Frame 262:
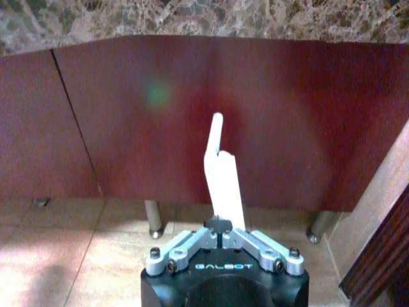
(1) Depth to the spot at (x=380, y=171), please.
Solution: It's 0.52 m away.
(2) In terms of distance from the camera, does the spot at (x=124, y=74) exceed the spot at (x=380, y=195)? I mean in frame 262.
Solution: No
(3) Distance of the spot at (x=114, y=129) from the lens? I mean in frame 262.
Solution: Depth: 0.50 m.
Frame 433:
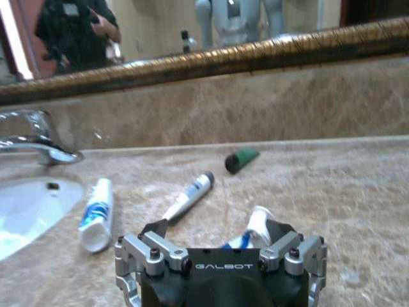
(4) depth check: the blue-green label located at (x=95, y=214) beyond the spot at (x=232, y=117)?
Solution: No
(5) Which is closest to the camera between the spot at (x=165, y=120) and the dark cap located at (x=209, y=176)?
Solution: Looks like the dark cap located at (x=209, y=176).
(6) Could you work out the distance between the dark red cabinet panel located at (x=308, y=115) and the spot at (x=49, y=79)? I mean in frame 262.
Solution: ~0.56 m
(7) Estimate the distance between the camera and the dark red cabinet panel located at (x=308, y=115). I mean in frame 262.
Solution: Close to 0.46 m.
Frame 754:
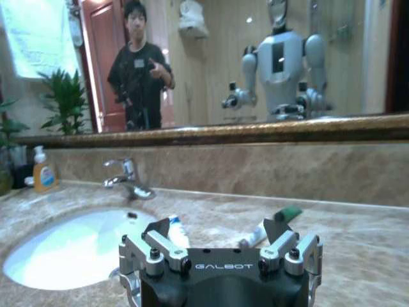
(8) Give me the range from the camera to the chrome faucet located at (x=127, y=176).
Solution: The chrome faucet located at (x=127, y=176) sits about 0.74 m away.
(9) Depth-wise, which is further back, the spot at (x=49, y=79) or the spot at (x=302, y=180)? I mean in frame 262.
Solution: The spot at (x=302, y=180) is the more distant one.
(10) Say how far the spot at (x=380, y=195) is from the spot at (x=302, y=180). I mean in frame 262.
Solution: It comes to 0.18 m.
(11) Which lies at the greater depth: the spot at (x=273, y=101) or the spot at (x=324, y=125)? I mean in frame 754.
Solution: The spot at (x=273, y=101) sits farther back.
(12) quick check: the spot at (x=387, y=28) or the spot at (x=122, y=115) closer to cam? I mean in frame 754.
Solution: That would be the spot at (x=387, y=28).
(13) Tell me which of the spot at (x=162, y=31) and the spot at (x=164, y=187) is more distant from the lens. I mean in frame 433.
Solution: That's the spot at (x=162, y=31).
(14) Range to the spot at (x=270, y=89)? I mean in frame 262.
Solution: Looks like 0.43 m.
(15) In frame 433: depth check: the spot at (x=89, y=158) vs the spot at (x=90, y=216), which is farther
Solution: the spot at (x=89, y=158)
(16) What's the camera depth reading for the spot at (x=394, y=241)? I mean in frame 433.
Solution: The spot at (x=394, y=241) sits about 0.23 m away.
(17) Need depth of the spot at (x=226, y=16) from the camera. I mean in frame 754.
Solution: I'd say 2.71 m.
